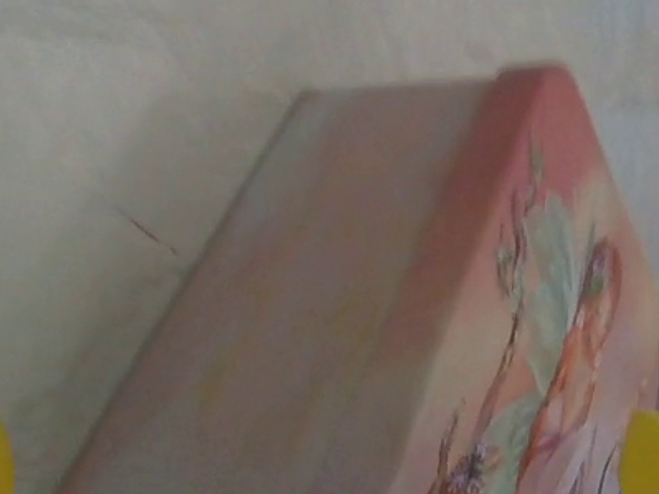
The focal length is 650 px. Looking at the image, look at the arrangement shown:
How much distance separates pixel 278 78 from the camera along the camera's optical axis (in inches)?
8.11

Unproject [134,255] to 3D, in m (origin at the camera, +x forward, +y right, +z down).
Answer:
(0.174, -0.053, 0.002)

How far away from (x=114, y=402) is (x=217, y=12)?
0.113m

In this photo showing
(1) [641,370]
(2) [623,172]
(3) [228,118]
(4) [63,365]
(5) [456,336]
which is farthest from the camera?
(2) [623,172]

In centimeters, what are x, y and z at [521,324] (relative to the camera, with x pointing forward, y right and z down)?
(15.8, 4.6, 1.8)

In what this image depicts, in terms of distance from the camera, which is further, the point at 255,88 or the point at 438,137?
the point at 255,88

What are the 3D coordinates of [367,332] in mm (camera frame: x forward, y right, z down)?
(141, 8, 18)

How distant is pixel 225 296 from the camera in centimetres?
17.3

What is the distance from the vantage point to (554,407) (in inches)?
7.00

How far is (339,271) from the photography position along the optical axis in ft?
0.512

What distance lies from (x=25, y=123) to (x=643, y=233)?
475mm

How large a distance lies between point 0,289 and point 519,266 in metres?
0.121

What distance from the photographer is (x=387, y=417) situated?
126 millimetres

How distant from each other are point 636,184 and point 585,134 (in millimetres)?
342

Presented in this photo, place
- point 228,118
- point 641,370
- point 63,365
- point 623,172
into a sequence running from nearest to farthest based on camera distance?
point 63,365 → point 228,118 → point 641,370 → point 623,172

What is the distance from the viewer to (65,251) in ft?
0.522

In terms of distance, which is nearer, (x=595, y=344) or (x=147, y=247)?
(x=147, y=247)

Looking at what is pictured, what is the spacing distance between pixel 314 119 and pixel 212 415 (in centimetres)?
9.6

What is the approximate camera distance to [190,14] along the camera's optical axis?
0.178 m

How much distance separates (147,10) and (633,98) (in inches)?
15.72

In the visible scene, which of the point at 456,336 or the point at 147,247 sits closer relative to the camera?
the point at 456,336

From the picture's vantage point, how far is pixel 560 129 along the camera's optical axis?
0.541 ft

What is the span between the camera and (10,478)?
0.096 meters
